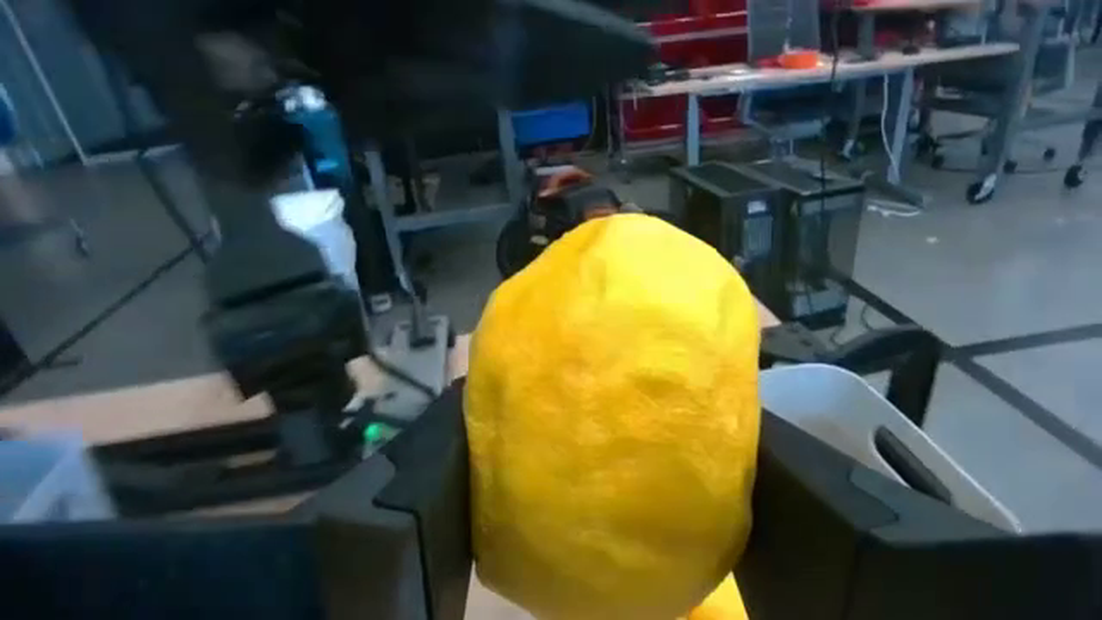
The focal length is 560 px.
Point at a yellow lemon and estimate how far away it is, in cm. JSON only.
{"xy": [612, 405], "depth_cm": 7.1}
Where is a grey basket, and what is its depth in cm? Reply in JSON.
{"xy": [896, 452], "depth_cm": 27.5}
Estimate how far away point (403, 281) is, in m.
2.531
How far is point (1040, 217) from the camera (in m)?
2.639
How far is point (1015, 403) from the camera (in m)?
1.565
